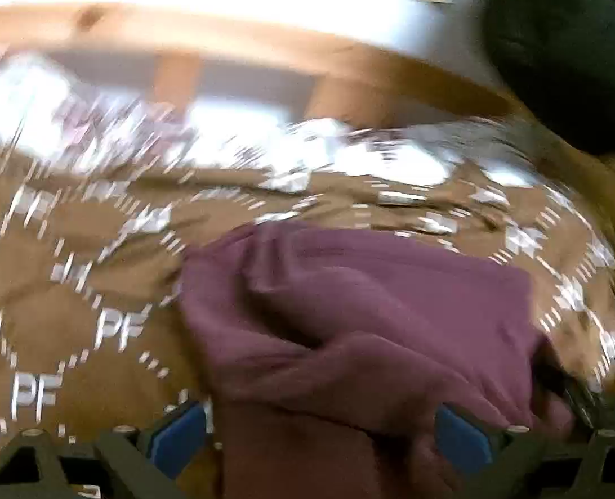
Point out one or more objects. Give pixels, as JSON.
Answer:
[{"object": "bunched garment", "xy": [362, 320]}]

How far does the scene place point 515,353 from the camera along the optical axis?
0.27 m

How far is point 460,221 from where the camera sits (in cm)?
36.3

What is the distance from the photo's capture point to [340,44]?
0.43 metres

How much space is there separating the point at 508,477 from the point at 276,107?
47.1cm

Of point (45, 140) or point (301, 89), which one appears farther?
point (301, 89)

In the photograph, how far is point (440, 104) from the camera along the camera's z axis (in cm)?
51.7

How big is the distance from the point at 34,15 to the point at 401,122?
1.478 ft

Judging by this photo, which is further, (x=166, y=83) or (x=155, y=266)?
(x=166, y=83)

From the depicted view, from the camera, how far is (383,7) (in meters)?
0.47

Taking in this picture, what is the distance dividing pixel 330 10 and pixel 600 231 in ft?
1.32

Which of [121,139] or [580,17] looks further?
[121,139]

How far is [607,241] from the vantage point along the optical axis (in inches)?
14.47

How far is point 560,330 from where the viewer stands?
32.3 centimetres

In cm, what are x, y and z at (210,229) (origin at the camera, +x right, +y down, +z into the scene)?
(-7.2, -1.6, 30.5)

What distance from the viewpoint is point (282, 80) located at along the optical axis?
1.499 feet

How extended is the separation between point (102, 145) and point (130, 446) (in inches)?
13.86

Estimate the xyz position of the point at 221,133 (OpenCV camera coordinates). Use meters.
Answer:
(-0.096, -0.132, 0.453)
